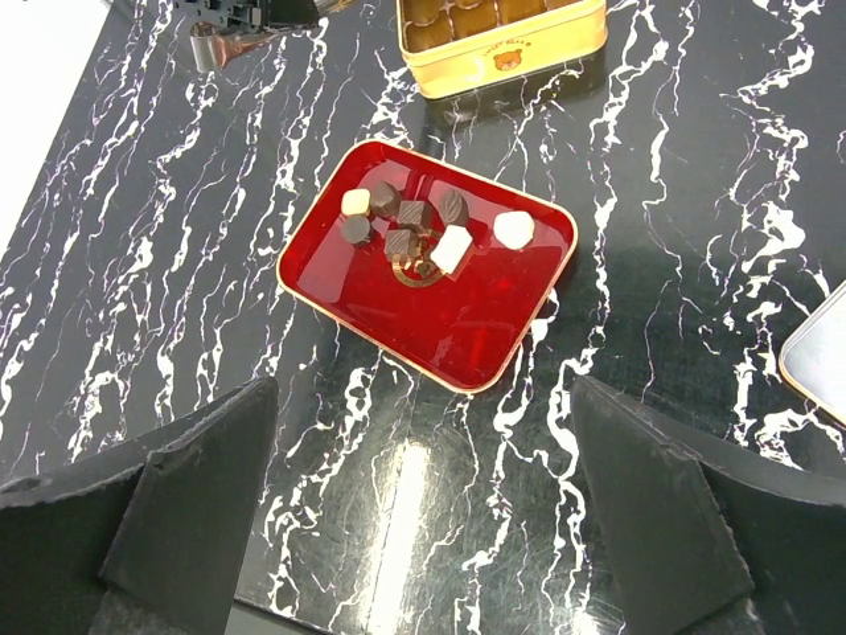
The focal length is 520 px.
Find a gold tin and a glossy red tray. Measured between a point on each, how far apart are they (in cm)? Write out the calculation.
Gold tin: pixel (571, 32), depth ≈ 44.4 cm
Glossy red tray: pixel (459, 330), depth ≈ 42.6 cm
Gap in the image plane ≈ 27.5 cm
Depth gap = 44.4 - 42.6 = 1.8 cm
Straight-line distance = √(gap in the image plane² + depth gap²) = √(27.5² + 1.8²) = 27.6 cm
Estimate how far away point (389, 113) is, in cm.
52.1
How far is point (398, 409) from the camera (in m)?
0.425
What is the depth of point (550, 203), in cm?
41.1
